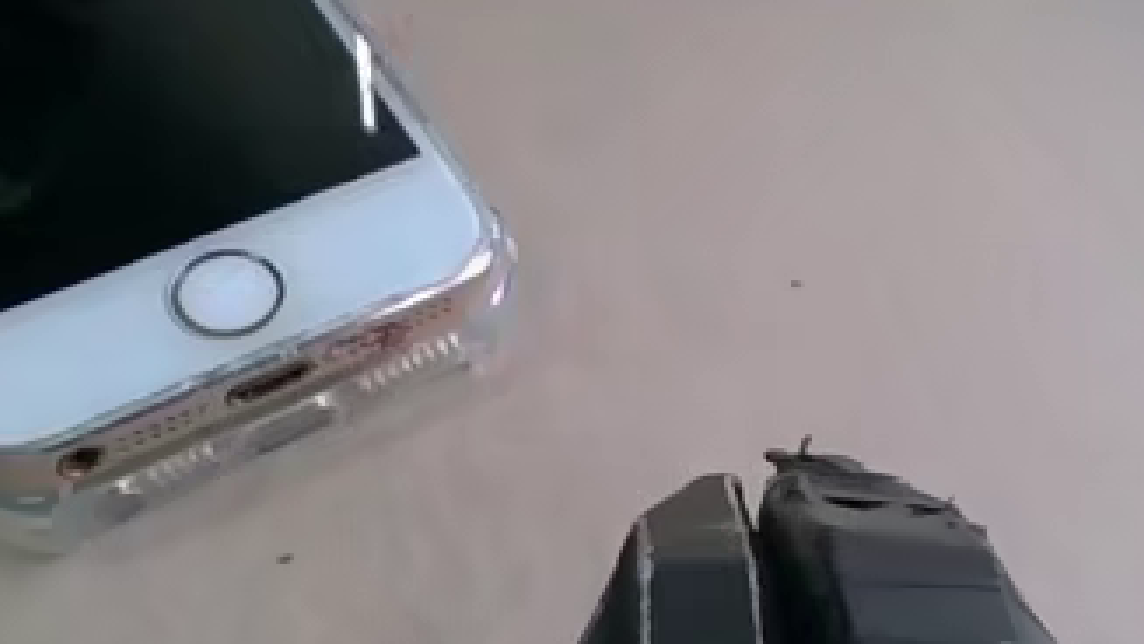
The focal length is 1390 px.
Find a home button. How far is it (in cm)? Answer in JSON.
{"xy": [229, 292], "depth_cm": 14.1}
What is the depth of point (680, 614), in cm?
7.5
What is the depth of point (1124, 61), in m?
0.194
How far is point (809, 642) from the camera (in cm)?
7.1
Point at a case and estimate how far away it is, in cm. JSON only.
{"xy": [376, 369], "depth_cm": 14.9}
